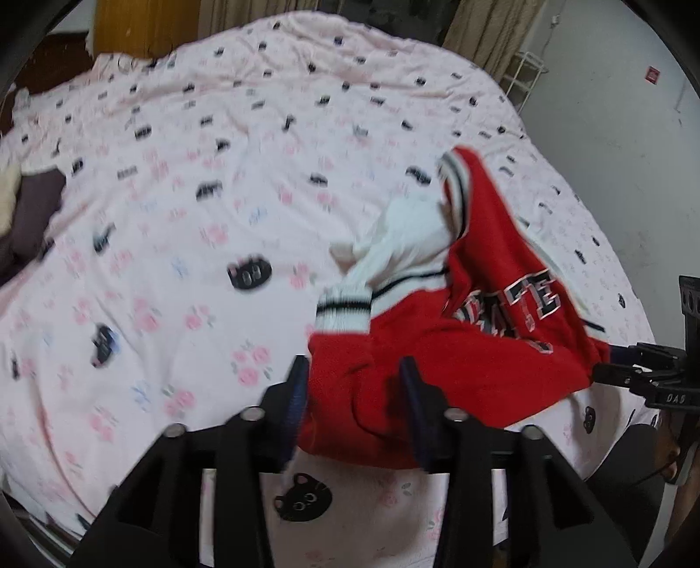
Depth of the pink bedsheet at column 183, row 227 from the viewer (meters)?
roughly 0.204m
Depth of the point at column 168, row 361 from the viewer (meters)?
roughly 0.137m
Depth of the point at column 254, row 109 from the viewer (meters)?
roughly 0.368m
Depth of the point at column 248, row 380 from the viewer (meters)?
roughly 0.145m
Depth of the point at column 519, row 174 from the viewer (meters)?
roughly 0.437m
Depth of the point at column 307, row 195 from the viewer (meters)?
roughly 0.250m
